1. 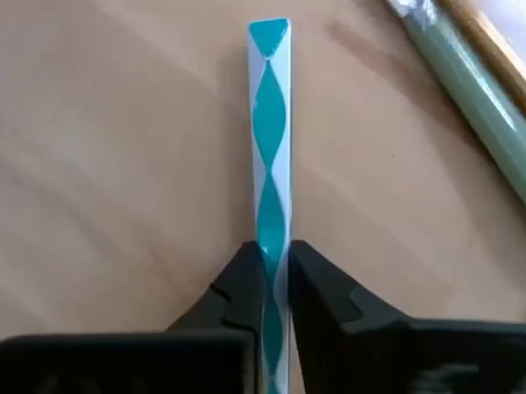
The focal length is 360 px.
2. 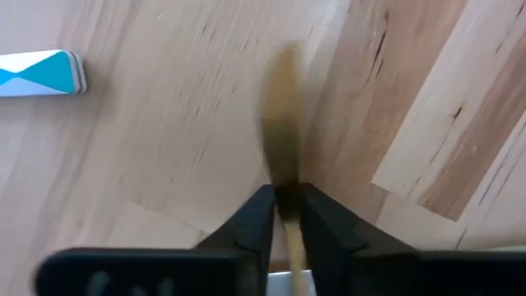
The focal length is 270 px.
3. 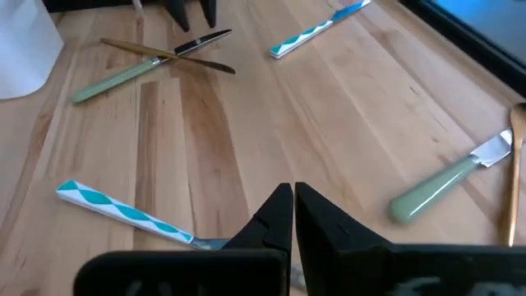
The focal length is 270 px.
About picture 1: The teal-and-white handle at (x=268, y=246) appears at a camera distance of 10.4 cm.
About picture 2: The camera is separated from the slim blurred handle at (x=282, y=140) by 9.3 cm.
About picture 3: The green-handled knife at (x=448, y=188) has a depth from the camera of 21.7 cm.
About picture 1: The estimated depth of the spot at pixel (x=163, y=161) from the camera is 11.5 cm.
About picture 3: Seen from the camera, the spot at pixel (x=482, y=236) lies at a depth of 19.8 cm.
